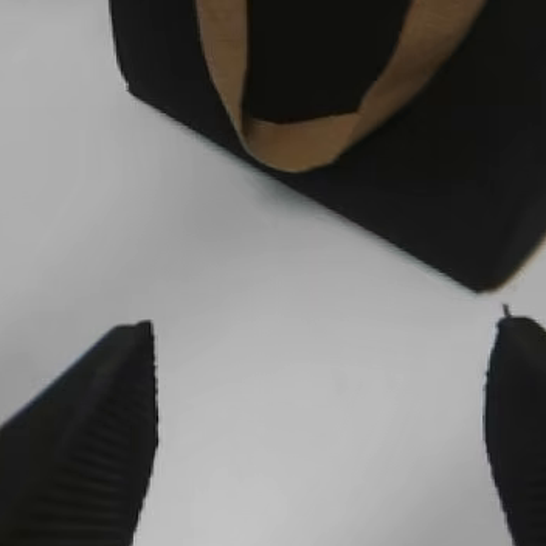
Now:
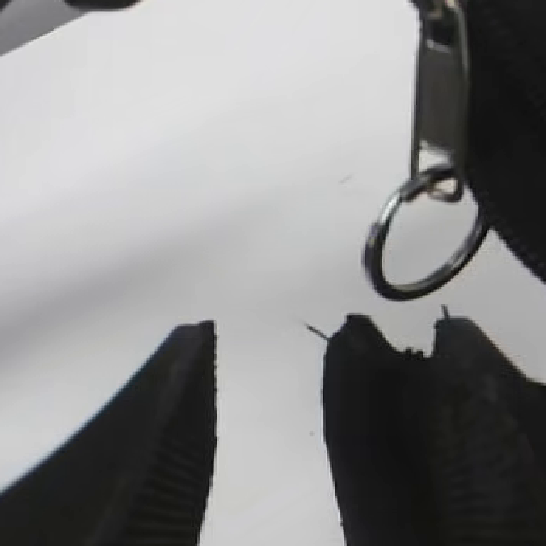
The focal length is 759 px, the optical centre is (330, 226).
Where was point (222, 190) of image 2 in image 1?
out of view
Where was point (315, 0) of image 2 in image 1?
out of view
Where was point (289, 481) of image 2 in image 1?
[89, 32]
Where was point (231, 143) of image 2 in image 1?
out of view
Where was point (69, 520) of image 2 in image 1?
on the gripper
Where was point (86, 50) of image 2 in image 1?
out of view
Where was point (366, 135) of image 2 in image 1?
out of view
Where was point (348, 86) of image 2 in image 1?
out of view
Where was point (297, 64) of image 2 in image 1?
out of view
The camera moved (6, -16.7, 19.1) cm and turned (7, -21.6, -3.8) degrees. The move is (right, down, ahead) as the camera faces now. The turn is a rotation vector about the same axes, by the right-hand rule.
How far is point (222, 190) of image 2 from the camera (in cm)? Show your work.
In image 1: out of view, so can't triangulate
Estimated depth ≈ 42.6 cm
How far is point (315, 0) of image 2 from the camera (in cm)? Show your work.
In image 1: out of view, so can't triangulate
Estimated depth ≈ 49.9 cm
